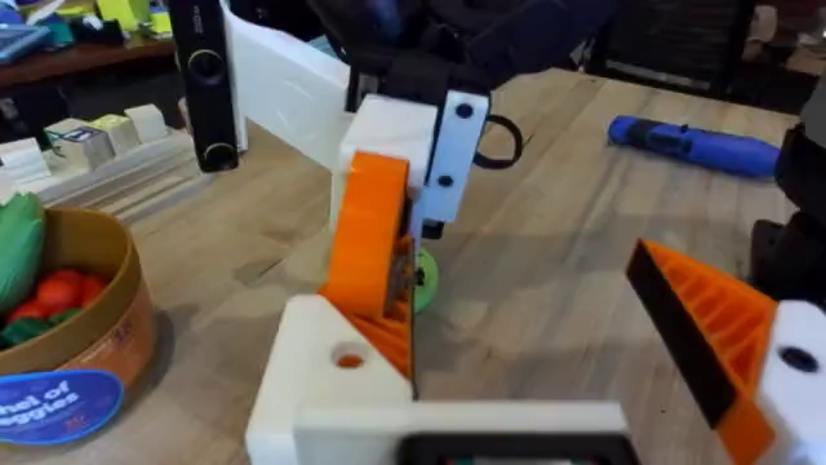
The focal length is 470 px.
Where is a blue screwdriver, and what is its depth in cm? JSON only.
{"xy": [741, 155], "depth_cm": 56.8}
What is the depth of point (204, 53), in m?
0.255
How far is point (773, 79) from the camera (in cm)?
145.7
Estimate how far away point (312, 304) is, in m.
0.121
